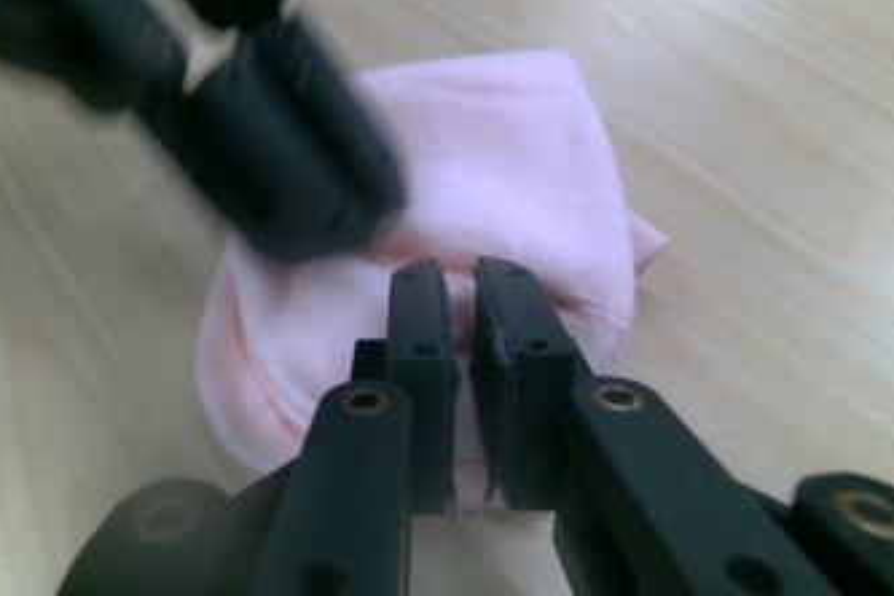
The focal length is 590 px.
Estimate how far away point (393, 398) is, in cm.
6.1
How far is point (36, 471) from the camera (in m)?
0.113
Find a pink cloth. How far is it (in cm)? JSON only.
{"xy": [492, 124], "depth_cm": 11.5}
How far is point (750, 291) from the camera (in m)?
0.133
